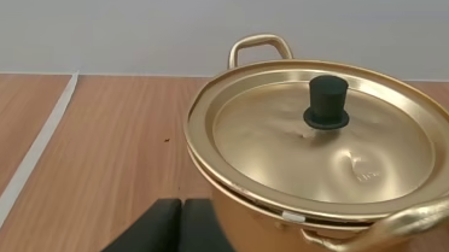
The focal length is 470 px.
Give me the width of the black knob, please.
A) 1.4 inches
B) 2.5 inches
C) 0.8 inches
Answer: C
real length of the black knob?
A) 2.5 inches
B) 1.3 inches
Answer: B
